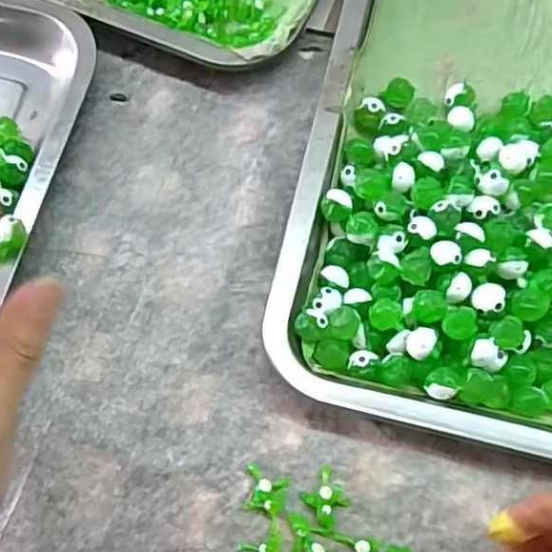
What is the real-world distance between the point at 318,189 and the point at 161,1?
158mm

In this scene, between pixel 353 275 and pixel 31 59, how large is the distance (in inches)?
8.96

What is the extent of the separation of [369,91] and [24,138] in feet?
0.641

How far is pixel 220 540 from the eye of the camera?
27.0 cm

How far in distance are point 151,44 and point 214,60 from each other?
0.043 metres

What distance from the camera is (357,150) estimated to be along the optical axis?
1.126 ft

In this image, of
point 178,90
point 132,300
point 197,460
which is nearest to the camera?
point 197,460

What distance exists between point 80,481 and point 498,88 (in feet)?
1.033

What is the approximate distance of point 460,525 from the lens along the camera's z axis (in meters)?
0.281

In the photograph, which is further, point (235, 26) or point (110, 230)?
point (235, 26)

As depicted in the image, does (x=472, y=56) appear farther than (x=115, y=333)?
Yes

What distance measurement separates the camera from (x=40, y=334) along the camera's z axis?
19.5cm

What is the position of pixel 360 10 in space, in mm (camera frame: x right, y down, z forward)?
(46, -148, 371)

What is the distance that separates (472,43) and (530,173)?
10.7 centimetres

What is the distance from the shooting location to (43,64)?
0.362 meters

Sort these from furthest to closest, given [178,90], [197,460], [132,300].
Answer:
[178,90] → [132,300] → [197,460]

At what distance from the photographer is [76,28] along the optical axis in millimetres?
352

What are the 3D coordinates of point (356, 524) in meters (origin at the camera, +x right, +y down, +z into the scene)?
(0.037, 0.115, 0.277)

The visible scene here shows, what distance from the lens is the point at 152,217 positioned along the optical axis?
0.334 m

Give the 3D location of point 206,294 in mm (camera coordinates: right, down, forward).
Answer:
(-36, 10, 314)

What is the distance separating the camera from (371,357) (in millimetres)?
293

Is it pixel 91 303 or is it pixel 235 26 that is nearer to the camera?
pixel 91 303

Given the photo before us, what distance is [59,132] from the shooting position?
32.9 cm
